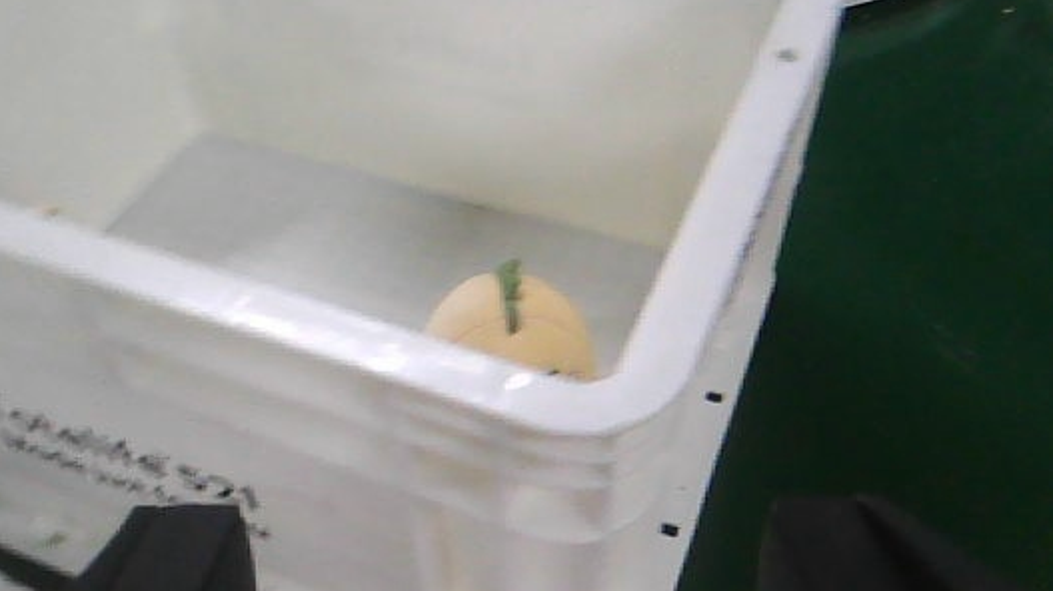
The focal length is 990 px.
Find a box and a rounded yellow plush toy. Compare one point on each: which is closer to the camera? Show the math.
Box: pixel (206, 116), depth ≈ 58.7 cm
Rounded yellow plush toy: pixel (502, 312), depth ≈ 40.6 cm
Compare the depths: 40.6 < 58.7
Closer: rounded yellow plush toy
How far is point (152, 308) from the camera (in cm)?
22.7
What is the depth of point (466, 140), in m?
0.514
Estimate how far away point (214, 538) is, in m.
0.101
